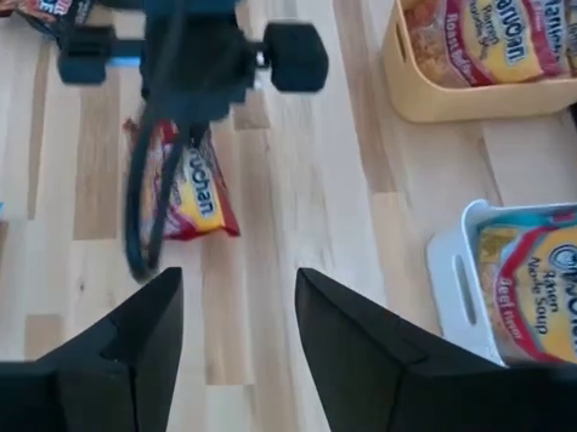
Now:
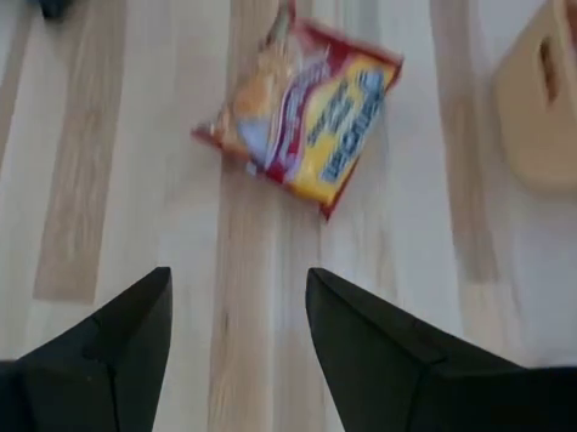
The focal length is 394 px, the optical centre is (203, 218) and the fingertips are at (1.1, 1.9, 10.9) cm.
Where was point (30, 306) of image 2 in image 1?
[72, 245]
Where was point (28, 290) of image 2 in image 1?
[69, 235]
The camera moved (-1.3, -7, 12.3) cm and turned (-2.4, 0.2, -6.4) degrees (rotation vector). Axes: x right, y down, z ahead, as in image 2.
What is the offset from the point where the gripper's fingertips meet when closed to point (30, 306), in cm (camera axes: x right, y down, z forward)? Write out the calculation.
In image 1: (72, 245)
Lens distortion: small
With the camera's turn undone = (72, 245) rotated by (2.4, -0.2, 6.4) degrees = (69, 214)
Parallax in y = 214 - 306 = -92 px
Pixels from centre = 214 - 218 = -4 px
Depth = (focal length * move down - pixels from centre * move ahead) / parallax = (394 * (-7) - (-4) * 12.3) / (-92) = (-2758 - (-49.2)) / (-92) = -2708.8 / (-92) = 29.4 cm
Right of the camera = (x - centre x) * depth / focal length = (30 - 203) * 29.4 / 394 = -12.9 cm
Down from the camera = (y - centre y) * depth / focal length = (306 - 218) * 29.4 / 394 = 6.6 cm
Offset = (right, down, depth) - fingertips = (-12.9, 6.6, 29.4) - (1.1, 1.9, 10.9) = (-14.0, 4.7, 18.5) cm
Would the fingertips close on that exact spot? no
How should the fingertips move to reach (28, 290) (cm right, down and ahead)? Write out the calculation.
In image 1: (69, 235)
Lens distortion: small
With the camera's turn undone = (69, 235) rotated by (2.4, -0.2, 6.4) degrees = (67, 203)
Parallax in y = 203 - 290 = -87 px
Pixels from centre = 203 - 218 = -15 px
Depth = (focal length * move down - pixels from centre * move ahead) / parallax = (394 * (-7) - (-15) * 12.3) / (-87) = (-2758 - (-184.5)) / (-87) = -2573.5 / (-87) = 29.6 cm
Right of the camera = (x - centre x) * depth / focal length = (28 - 203) * 29.6 / 394 = -13.1 cm
Down from the camera = (y - centre y) * depth / focal length = (290 - 218) * 29.6 / 394 = 5.4 cm
Offset = (right, down, depth) - fingertips = (-13.1, 5.4, 29.6) - (1.1, 1.9, 10.9) = (-14.2, 3.5, 18.7) cm
Would the fingertips close on that exact spot? no
